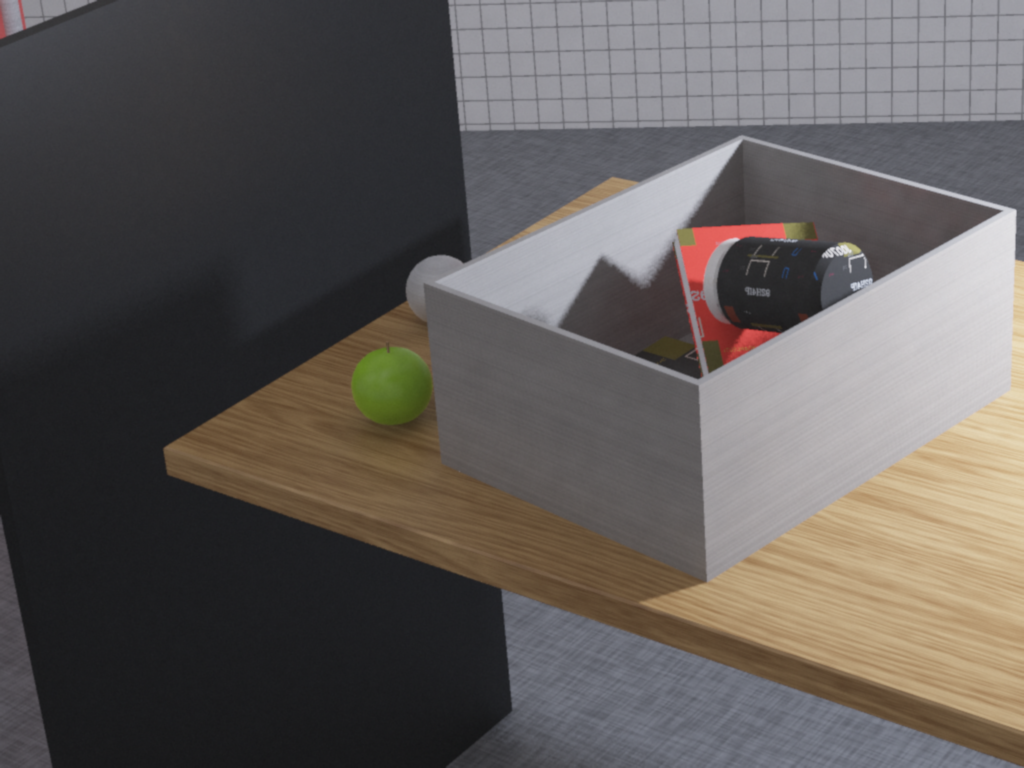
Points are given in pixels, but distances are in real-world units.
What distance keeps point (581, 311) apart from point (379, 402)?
0.196 meters

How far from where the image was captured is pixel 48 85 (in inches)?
82.14

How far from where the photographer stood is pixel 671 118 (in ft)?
15.768

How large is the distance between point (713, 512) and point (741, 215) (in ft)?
1.575

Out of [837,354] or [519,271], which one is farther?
[519,271]

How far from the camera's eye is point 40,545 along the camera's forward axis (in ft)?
7.250

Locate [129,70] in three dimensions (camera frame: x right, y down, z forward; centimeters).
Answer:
(-36.5, -29.9, 216.4)

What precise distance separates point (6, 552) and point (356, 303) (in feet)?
3.749

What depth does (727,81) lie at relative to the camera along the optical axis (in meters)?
4.751

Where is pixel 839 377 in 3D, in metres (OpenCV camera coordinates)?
(0.258, -0.005, 1.783)

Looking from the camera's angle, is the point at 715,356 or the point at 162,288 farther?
the point at 162,288

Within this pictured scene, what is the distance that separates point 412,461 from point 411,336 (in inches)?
9.67

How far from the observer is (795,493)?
1786 mm

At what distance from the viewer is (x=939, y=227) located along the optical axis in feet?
6.416

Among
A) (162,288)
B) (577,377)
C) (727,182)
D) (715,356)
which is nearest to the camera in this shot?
(577,377)

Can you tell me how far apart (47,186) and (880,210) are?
767 millimetres

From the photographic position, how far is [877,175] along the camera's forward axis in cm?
198.6

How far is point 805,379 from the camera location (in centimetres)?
175.1

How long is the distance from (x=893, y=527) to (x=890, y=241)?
1.062ft

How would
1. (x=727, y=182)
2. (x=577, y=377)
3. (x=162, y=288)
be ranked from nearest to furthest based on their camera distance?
(x=577, y=377) < (x=727, y=182) < (x=162, y=288)

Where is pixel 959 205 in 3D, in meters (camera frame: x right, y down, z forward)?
(0.381, -0.152, 1.931)

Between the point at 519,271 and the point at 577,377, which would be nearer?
the point at 577,377

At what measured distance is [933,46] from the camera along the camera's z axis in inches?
183.22
